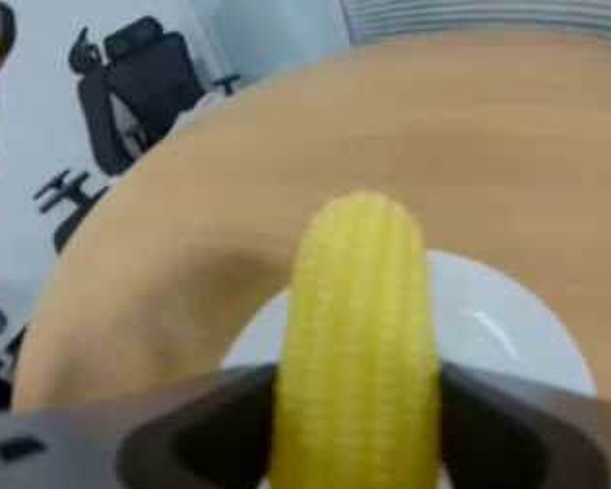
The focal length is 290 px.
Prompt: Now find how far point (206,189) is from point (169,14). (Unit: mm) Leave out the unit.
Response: 1938

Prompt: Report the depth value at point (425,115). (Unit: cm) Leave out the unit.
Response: 26.4

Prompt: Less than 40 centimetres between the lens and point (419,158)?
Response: Yes.

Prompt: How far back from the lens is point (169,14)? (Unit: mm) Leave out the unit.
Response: 1468

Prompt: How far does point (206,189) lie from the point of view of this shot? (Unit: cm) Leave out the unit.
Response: 30.5

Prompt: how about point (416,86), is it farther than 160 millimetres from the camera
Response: Yes.

